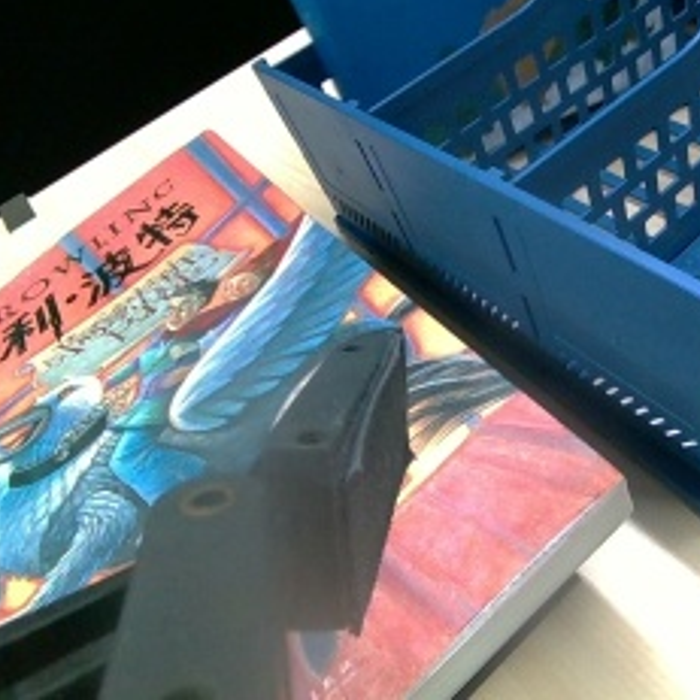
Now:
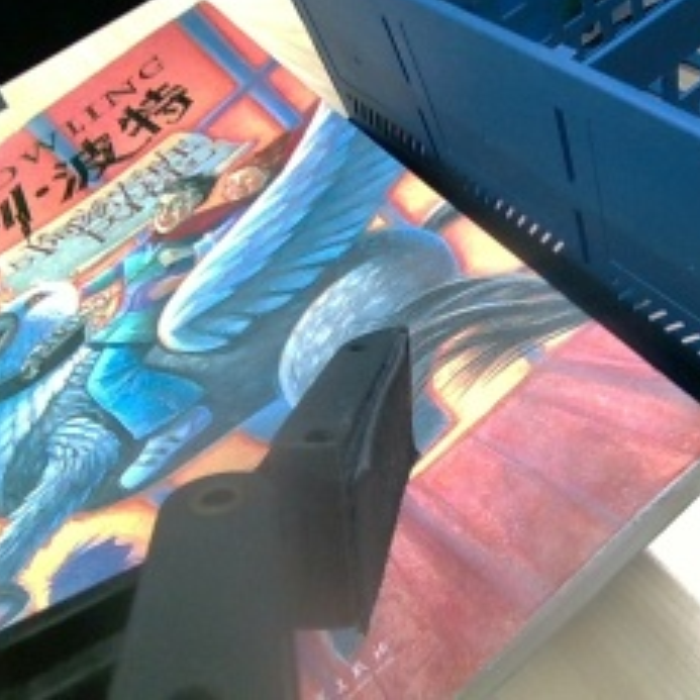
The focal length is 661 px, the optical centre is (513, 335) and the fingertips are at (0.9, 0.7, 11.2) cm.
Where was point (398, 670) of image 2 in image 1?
[359, 681]
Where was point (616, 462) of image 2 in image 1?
[533, 505]
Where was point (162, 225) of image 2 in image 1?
[172, 324]
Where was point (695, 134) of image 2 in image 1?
[589, 242]
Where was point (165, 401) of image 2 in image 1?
[174, 473]
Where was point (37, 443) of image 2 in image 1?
[68, 514]
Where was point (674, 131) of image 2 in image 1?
[575, 239]
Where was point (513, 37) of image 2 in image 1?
[454, 161]
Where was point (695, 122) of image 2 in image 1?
[589, 232]
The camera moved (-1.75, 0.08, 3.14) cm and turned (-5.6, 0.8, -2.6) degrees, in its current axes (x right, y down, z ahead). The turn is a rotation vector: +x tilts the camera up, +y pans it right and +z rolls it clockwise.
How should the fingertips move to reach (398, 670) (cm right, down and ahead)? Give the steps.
In image 1: (359, 681)
Lens distortion: small
Corrected for the turn = (359, 681) rotated by (5.6, -0.8, 2.6) degrees = (343, 596)
Parallax in y = 596 - 670 = -74 px
Pixels from centre = 596 - 335 = 261 px
Depth = (focal length * move down - pixels from centre * move ahead) / parallax = (661 * 0.08 - 261 * 3.14) / (-74) = (52.88 - 819.54) / (-74) = -766.66 / (-74) = 10.4 cm
Right of the camera = (x - centre x) * depth / focal length = (398 - 513) * 10.4 / 661 = -1.8 cm
Down from the camera = (y - centre y) * depth / focal length = (670 - 335) * 10.4 / 661 = 5.3 cm
Offset = (right, down, depth) - fingertips = (-1.8, 5.3, 10.4) - (0.9, 0.7, 11.2) = (-2.7, 4.6, -0.8) cm
Between the fingers? no
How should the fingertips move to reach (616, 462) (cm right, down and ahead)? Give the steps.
In image 1: (533, 505)
Lens distortion: small
Corrected for the turn = (533, 505) rotated by (5.6, -0.8, 2.6) degrees = (517, 438)
Parallax in x = 517 - 616 = -99 px
Pixels from centre = 517 - 513 = 4 px
Depth = (focal length * move right - pixels from centre * move ahead) / parallax = (661 * (-1.75) - 4 * 3.14) / (-99) = (-1156.75 - 12.56) / (-99) = -1169.31 / (-99) = 11.8 cm
Right of the camera = (x - centre x) * depth / focal length = (616 - 513) * 11.8 / 661 = 1.8 cm
Down from the camera = (y - centre y) * depth / focal length = (462 - 335) * 11.8 / 661 = 2.3 cm
Offset = (right, down, depth) - fingertips = (1.8, 2.3, 11.8) - (0.9, 0.7, 11.2) = (0.9, 1.6, 0.6) cm
Between the fingers? maybe
